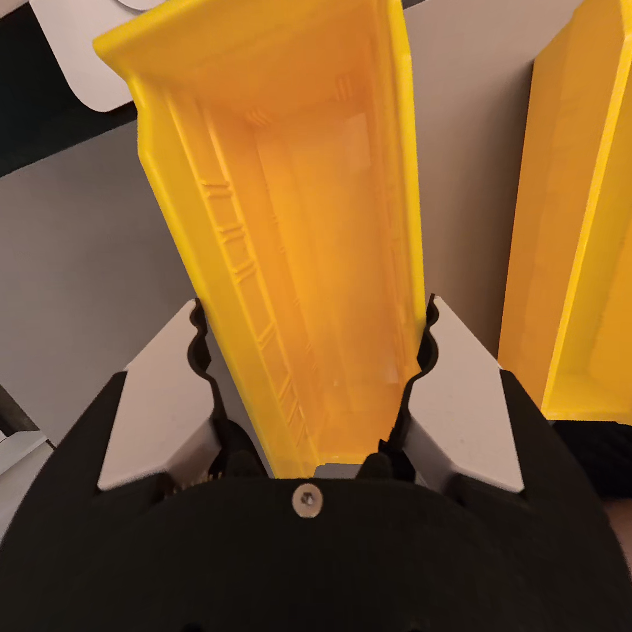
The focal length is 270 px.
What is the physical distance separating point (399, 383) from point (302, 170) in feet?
0.670

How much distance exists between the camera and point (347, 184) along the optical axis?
7.51 inches

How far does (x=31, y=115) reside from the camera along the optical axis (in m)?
0.261

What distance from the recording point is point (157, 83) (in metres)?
0.113

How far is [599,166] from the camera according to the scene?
12.2 cm

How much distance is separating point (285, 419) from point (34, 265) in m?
0.398

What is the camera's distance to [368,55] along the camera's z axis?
0.127m

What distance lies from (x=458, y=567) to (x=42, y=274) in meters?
0.496

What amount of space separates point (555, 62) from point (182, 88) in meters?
0.207

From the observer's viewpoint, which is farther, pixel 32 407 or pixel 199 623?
pixel 32 407

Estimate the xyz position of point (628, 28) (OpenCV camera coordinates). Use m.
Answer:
(0.122, -0.112, 0.104)

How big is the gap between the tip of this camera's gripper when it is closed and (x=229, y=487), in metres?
0.113

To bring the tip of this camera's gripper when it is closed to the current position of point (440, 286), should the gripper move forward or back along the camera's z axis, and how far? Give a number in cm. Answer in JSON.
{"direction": "forward", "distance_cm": 10.5}

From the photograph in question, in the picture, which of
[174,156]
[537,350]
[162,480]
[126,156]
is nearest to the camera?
[162,480]

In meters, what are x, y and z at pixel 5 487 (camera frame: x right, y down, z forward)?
(-2.099, 1.161, 1.790)

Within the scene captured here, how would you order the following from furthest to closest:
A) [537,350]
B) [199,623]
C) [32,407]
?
[32,407] → [537,350] → [199,623]

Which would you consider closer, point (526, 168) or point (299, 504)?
point (299, 504)

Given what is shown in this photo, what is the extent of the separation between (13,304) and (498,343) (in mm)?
630

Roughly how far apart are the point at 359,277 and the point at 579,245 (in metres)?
0.130

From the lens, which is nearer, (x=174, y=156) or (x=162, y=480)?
(x=162, y=480)

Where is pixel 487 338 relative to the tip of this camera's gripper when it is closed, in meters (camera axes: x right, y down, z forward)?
(0.176, 0.037, 0.117)

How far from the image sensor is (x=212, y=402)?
0.242 ft

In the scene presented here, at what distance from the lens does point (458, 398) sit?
7.4 centimetres

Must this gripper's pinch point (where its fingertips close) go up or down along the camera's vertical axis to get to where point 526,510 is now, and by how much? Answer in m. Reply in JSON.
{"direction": "down", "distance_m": 0.052}

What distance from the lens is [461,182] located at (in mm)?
219

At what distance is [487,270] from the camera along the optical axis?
0.798ft

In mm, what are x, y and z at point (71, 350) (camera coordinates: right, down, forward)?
(-369, 52, 401)
